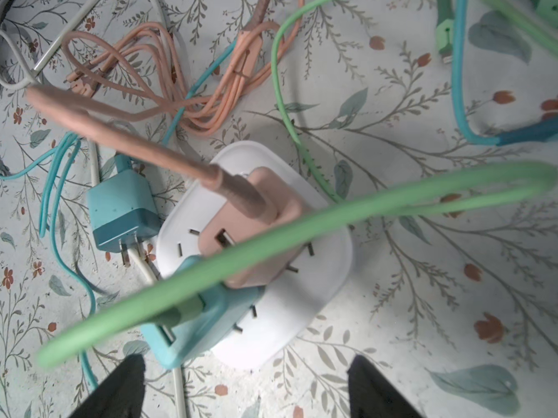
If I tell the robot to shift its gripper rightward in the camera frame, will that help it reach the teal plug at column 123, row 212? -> no
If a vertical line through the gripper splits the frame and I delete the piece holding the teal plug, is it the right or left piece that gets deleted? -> left
